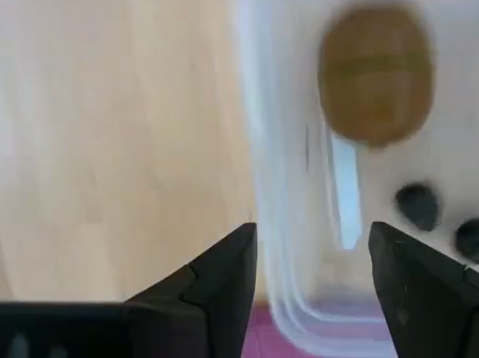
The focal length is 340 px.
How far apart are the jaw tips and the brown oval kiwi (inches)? Looks like 3.1 inches.
